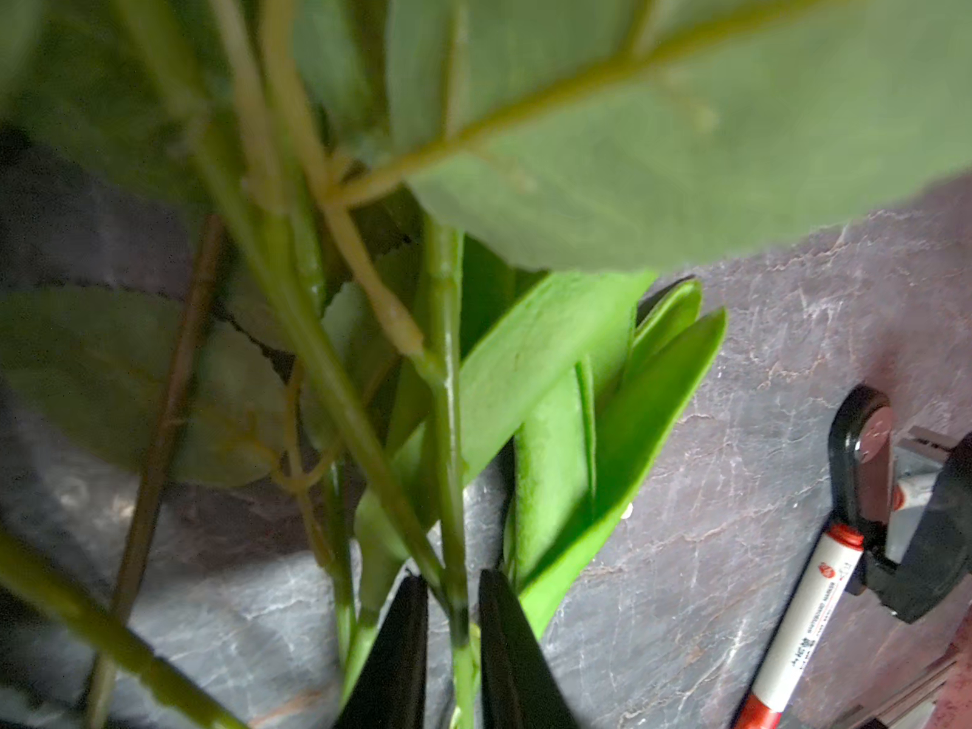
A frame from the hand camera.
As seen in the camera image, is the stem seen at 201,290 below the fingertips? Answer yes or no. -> no
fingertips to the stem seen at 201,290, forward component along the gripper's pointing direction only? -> roughly 1.0 centimeters
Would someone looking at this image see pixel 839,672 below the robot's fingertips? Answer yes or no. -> yes
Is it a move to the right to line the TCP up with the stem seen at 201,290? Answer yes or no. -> no
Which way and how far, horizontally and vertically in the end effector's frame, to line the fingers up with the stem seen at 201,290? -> left 4.6 centimeters and up 6.5 centimeters
